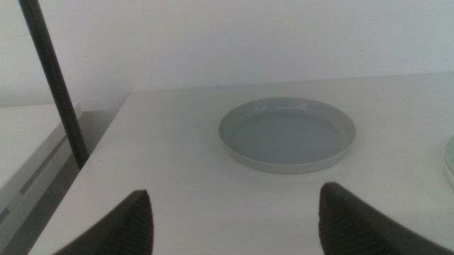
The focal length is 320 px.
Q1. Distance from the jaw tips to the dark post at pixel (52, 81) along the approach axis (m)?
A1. About 0.292 m

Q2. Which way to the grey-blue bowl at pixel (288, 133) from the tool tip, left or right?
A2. Right

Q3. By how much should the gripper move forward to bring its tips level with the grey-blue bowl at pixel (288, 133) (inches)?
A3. About 12.8 in

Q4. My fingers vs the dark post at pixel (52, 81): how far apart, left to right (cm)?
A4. Left by 21.6 cm

